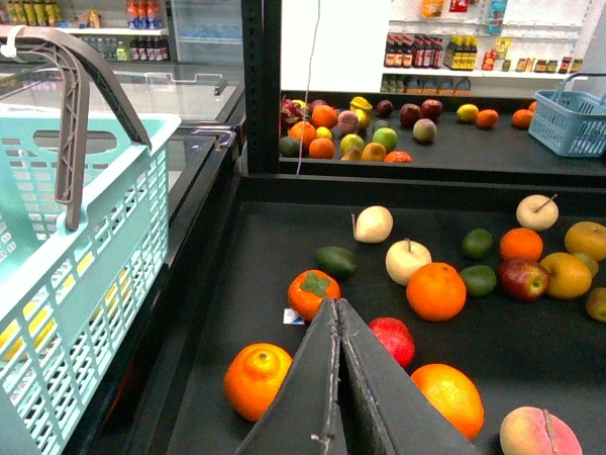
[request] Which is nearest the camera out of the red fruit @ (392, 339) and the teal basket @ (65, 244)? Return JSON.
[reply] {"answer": "teal basket"}
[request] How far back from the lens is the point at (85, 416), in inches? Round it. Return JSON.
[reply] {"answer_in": 14}
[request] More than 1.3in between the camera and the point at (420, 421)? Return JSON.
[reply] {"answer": true}
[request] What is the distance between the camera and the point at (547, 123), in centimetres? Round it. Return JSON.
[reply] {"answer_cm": 143}
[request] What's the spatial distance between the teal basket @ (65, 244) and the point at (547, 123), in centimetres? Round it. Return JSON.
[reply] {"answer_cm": 160}
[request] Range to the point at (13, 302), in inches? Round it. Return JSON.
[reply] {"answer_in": 8}
